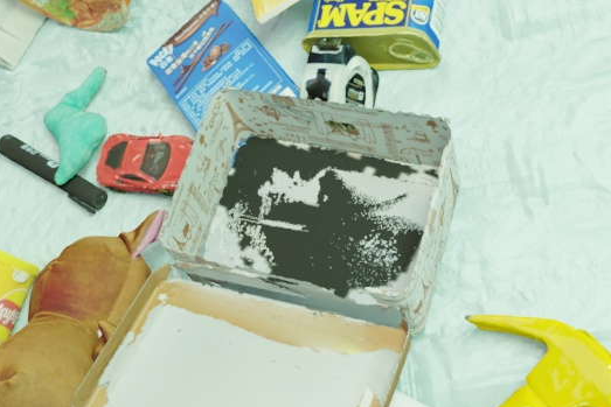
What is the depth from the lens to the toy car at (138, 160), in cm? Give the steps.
Opposite edges: (97, 158), (185, 163)
Physical size parallel to the image plane ~ 7.1 cm
Size in the image = sqrt((185 - 97)**2 + (163 - 158)**2) = 88 px
Focal length ~ 1070 px
Depth = focal length * physical size / size in the image = 1070 * 7.1 / 88 = 86.3 cm
